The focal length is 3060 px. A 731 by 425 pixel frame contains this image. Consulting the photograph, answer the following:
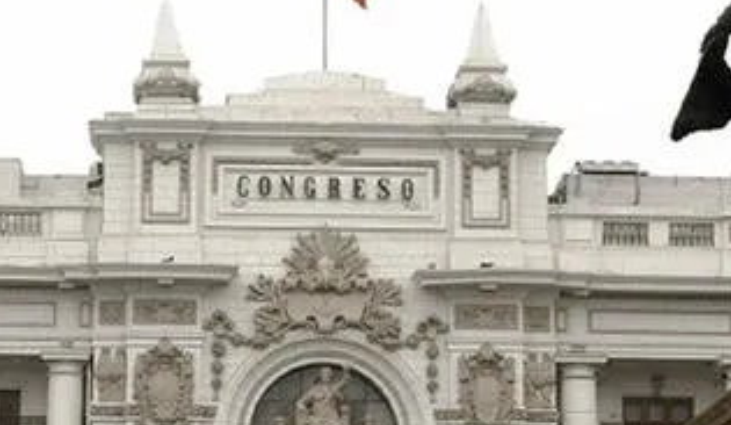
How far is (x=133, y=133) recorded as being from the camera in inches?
2159

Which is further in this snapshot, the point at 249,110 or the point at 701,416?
the point at 249,110

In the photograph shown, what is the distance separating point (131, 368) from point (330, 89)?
638cm

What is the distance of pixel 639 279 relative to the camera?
2175 inches

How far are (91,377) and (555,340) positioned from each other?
833 centimetres

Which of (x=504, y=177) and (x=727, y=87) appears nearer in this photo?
(x=727, y=87)

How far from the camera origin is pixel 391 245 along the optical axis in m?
54.9

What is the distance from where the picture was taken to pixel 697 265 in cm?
5568

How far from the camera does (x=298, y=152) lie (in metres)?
55.1

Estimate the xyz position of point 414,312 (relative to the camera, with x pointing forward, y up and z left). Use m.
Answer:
(54.72, -1.78, -0.87)

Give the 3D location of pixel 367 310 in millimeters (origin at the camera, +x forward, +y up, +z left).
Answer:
(54613, -1739, -42)

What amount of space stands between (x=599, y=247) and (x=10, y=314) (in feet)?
35.3

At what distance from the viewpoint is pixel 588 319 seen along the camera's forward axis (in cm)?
5549

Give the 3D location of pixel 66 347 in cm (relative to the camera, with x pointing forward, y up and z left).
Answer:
(5484, -240, 535)

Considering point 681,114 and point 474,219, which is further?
point 474,219

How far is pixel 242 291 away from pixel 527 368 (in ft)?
17.3

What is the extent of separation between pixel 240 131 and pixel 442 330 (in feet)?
16.7

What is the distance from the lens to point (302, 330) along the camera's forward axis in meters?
54.6

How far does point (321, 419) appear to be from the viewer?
5429 centimetres

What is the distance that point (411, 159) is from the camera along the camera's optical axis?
55237 millimetres

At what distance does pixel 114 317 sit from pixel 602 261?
29.2ft
